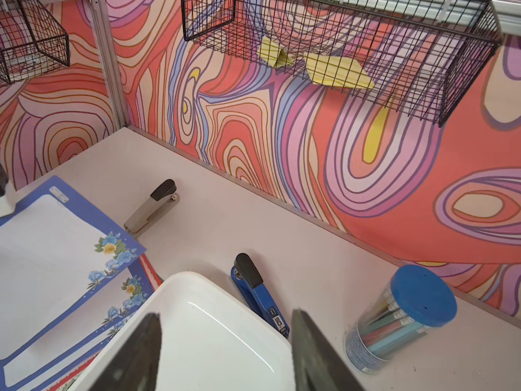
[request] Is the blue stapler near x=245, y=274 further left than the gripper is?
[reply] no
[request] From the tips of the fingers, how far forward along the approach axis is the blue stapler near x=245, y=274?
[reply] 30.5 centimeters
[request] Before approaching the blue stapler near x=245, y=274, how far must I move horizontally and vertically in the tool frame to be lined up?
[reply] right 2.8 centimeters; down 29.0 centimeters
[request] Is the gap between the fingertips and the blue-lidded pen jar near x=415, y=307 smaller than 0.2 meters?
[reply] no
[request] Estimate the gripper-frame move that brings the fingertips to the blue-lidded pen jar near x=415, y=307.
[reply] right 21.9 centimeters; down 18.4 centimeters; forward 15.5 centimeters
